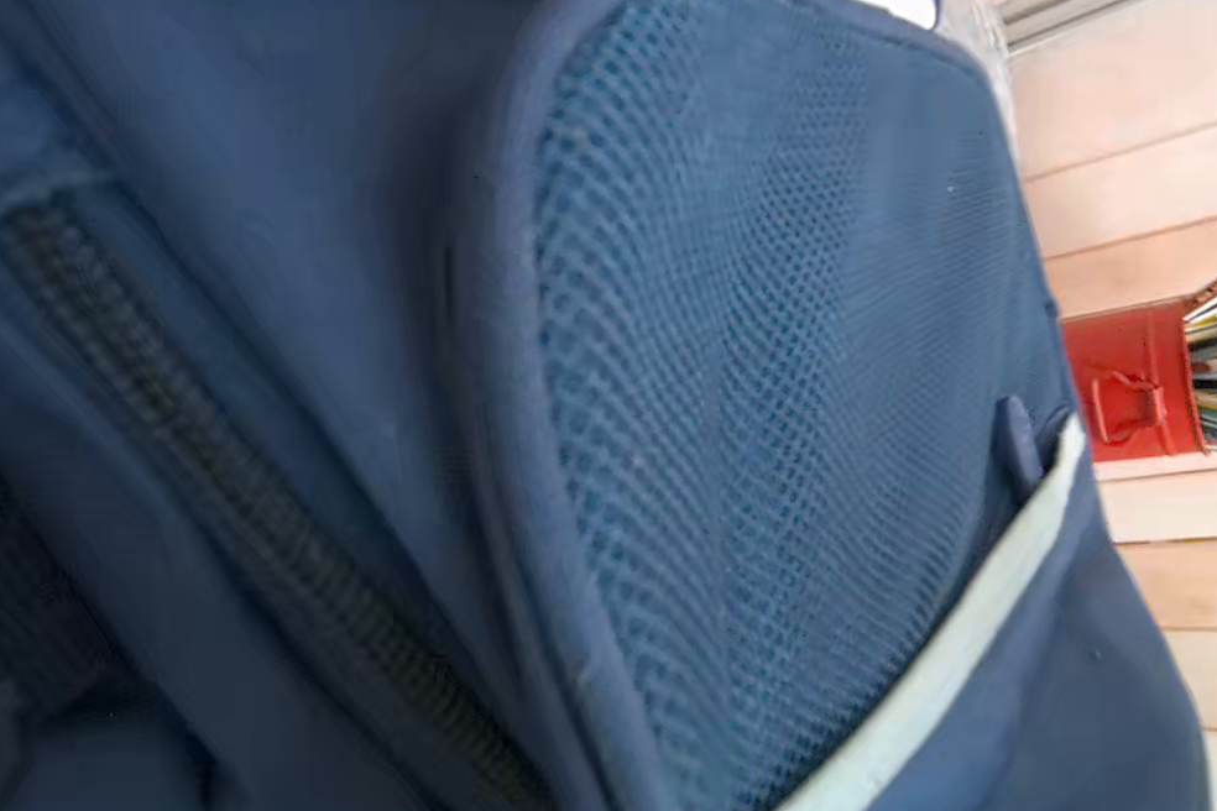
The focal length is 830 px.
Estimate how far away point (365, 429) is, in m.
0.073
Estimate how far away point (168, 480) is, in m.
0.076
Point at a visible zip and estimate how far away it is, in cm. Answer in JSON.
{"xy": [161, 398], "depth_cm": 7.4}
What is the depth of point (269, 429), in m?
0.076
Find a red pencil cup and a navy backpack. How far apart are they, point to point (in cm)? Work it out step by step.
Red pencil cup: pixel (1126, 346), depth ≈ 50.1 cm
Navy backpack: pixel (309, 299), depth ≈ 7.2 cm
Difference across the image ≈ 29.9 cm
Depth difference = 50.1 - 7.2 = 42.9 cm
Distance = √(difference across the image² + depth difference²) = √(29.9² + 42.9²) = 52.3 cm
